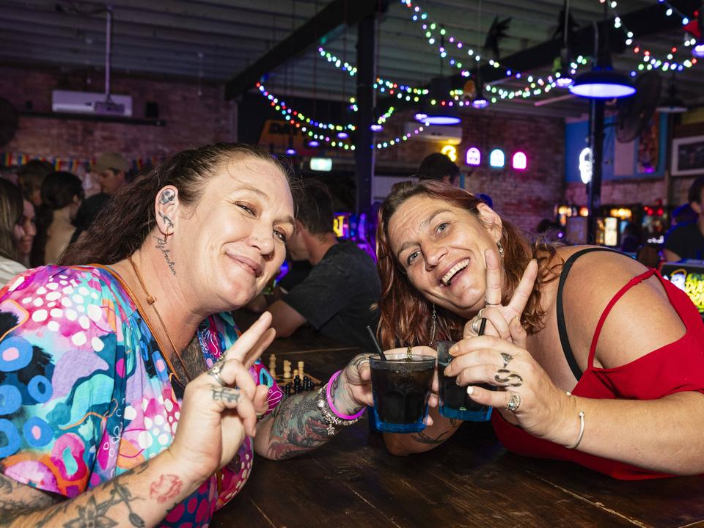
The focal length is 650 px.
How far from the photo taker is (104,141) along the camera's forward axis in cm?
1109

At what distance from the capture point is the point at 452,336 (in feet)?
6.36

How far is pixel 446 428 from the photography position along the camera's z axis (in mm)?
1626

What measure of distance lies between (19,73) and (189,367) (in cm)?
1098

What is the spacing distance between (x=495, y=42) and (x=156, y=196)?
7.18m

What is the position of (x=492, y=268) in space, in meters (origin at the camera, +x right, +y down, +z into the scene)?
(0.31, 0.01, 1.40)

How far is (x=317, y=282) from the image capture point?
3242 millimetres

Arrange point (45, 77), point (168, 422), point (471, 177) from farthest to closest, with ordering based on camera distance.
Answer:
point (471, 177), point (45, 77), point (168, 422)

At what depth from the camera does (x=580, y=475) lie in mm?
1477

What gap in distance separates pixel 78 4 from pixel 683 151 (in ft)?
34.7

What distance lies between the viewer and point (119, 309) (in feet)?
3.75

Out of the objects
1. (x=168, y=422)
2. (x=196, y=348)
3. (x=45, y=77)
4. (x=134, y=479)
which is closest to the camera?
(x=134, y=479)

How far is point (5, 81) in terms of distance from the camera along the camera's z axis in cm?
1056

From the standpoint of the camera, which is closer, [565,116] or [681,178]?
[681,178]

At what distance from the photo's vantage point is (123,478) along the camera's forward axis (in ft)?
3.16

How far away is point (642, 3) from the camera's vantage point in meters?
7.22

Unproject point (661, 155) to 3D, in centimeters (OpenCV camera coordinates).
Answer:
(618, -216, 1270)

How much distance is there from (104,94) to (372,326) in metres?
9.12

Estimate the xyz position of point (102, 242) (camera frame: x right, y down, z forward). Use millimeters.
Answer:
(-533, -46, 1401)

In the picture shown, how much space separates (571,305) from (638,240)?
9992 mm

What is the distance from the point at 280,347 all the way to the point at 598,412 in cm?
201

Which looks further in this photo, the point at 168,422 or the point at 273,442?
the point at 273,442
